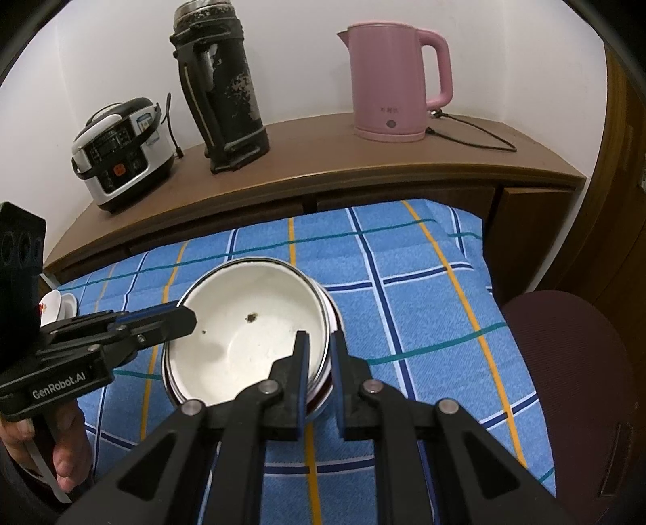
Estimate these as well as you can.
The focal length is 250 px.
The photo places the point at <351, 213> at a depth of 315 mm.
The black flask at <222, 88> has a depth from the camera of 274 mm.
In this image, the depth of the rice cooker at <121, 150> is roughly 294 mm.
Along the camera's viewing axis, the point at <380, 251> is 259 mm out.
